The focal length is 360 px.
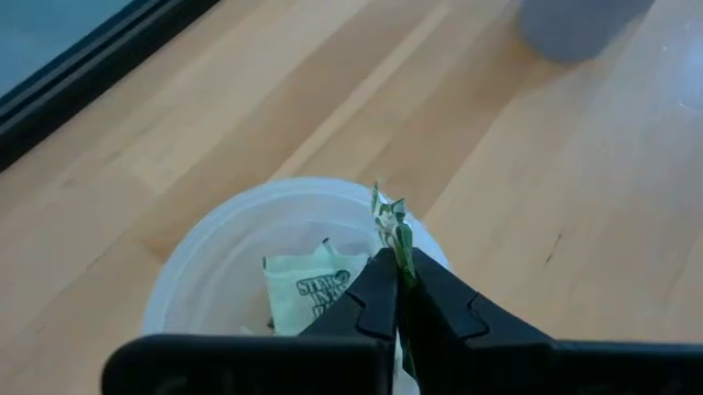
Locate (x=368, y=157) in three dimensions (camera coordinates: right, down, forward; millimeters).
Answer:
(9, -30, 243)

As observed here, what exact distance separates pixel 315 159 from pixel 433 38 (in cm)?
14.2

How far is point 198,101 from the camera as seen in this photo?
261 millimetres

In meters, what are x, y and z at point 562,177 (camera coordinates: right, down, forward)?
(0.140, -0.016, 0.238)

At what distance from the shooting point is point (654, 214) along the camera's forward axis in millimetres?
228

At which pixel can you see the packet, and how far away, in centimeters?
(387,209), 11.4 centimeters

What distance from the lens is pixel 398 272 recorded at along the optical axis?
0.088m

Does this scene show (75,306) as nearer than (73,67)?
Yes

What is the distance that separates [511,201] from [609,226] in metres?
0.062

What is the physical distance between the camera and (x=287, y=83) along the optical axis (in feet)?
0.877

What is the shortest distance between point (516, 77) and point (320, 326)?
0.272 m

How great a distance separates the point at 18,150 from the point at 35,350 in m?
0.136

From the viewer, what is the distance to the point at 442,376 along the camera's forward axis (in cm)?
6.7

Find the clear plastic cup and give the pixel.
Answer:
[209, 263]

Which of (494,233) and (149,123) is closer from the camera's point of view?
(494,233)

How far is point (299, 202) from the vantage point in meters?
0.147

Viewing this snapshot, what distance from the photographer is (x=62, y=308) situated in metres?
0.204

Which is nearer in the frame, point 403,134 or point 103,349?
point 103,349

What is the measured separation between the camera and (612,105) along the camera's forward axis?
26.0 cm
